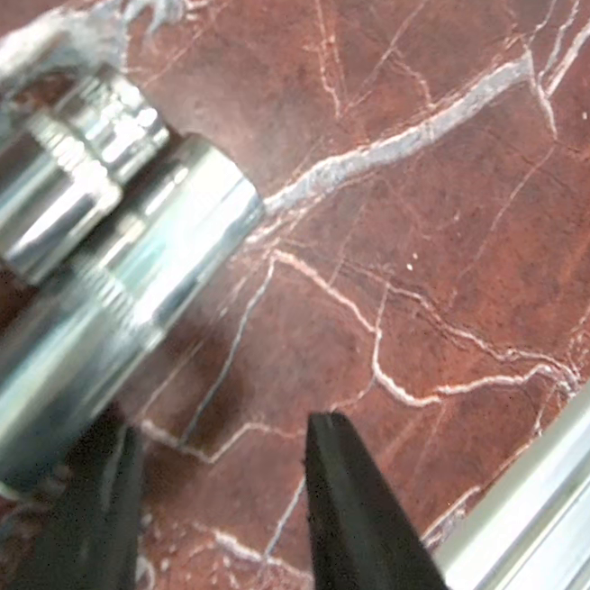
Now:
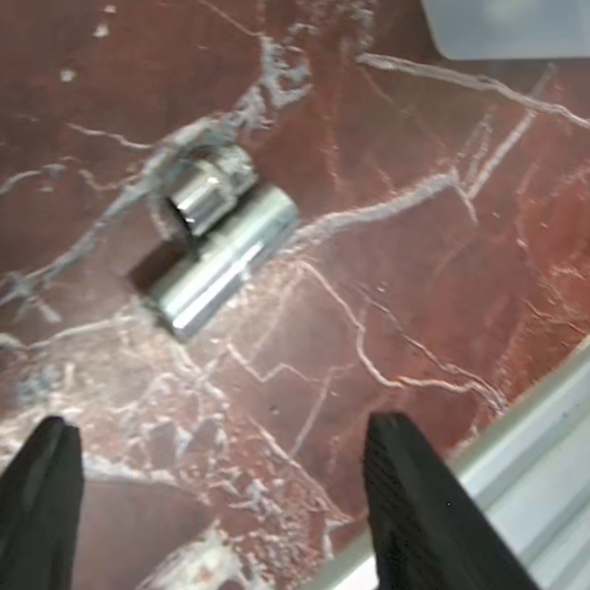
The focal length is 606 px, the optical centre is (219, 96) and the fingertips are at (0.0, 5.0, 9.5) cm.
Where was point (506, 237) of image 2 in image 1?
out of view
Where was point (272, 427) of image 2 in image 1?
[232, 524]
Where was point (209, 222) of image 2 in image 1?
[65, 241]
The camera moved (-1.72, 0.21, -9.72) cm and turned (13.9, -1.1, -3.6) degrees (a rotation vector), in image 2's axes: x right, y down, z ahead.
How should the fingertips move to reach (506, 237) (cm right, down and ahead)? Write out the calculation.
In image 1: out of view, so can't triangulate
Estimated depth ~ 24.2 cm
Right of the camera ~ 11.5 cm
Down from the camera ~ 5.3 cm
From the fingertips = (right, down, depth) - fingertips = (11.5, 5.3, 24.2) - (0.0, 5.0, 9.5) = (11.5, 0.3, 14.7) cm
Between the fingers? no
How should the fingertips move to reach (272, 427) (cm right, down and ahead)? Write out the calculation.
In image 1: (232, 524)
Lens distortion: small
With the camera's turn undone = (232, 524) rotated by (-13.9, 1.1, 3.6) degrees = (209, 797)
Shift in y = 797 - 427 = 370 px
Pixels from centre = 797 - 96 = 701 px
Depth = (focal length * move down - pixels from centre * move ahead) / shift = (606 * 0.21 - 701 * (-9.72)) / 370 = (127.26 - (-6813.72)) / 370 = 6940.98 / 370 = 18.8 cm
Right of the camera ~ 1.6 cm
Down from the camera ~ 9.6 cm
From the fingertips = (right, down, depth) - fingertips = (1.6, 9.6, 18.8) - (0.0, 5.0, 9.5) = (1.6, 4.6, 9.3) cm
Between the fingers? no
